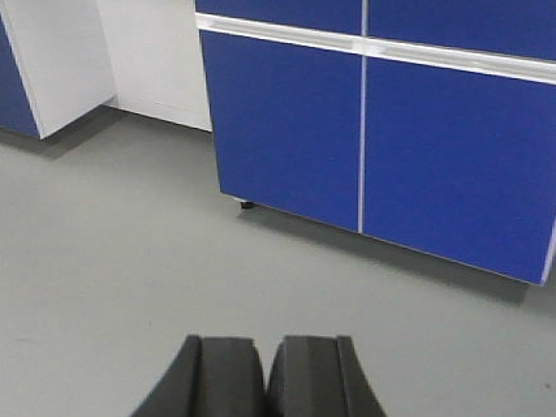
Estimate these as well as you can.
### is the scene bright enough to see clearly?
yes, it's evenly lit and clear

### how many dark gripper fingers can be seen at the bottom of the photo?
there are two gripper fingers.

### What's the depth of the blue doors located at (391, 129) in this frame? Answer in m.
approximately 1.23 m

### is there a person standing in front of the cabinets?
no, nobody's there

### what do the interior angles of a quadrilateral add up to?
360 degrees

